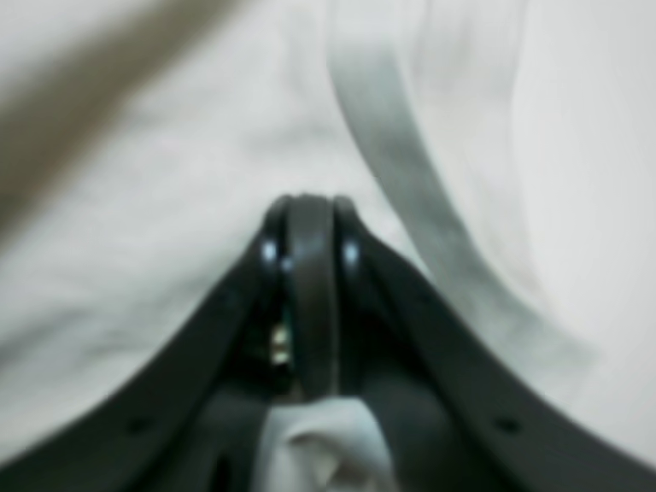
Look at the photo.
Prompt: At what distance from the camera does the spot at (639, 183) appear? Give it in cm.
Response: 12.7 cm

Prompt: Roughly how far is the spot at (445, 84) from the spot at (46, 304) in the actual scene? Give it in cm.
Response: 11.5 cm

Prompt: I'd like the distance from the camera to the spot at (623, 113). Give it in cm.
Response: 12.8 cm

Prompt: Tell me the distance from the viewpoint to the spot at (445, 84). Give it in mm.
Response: 125 mm

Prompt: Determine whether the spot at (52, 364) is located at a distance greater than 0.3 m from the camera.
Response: no

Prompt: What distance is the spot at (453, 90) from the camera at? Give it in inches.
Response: 4.9 in

